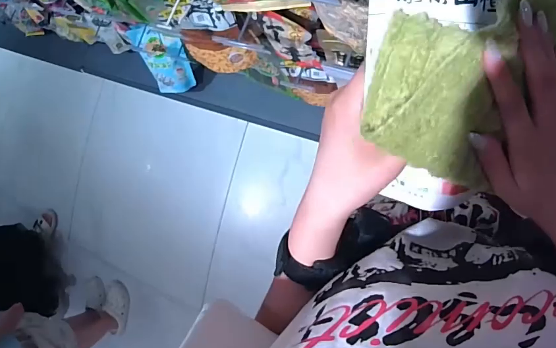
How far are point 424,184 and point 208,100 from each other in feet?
3.857

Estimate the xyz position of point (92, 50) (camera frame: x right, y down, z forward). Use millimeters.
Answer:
(-799, -484, 1519)

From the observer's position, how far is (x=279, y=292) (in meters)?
0.346

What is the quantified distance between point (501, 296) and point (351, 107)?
0.158m

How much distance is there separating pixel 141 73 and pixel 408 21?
1.337 metres

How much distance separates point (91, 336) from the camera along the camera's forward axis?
144.8 cm

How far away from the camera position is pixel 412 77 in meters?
0.217

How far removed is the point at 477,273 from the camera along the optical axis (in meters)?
0.257

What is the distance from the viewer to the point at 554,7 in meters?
0.193

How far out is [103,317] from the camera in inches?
58.70

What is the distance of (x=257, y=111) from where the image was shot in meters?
1.348

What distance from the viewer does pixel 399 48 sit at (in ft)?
0.697

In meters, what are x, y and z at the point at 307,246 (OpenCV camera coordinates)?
(0.021, 0.055, 0.306)

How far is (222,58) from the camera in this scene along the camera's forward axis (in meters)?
0.908

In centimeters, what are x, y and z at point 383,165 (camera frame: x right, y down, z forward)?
(6.6, -0.5, 24.8)
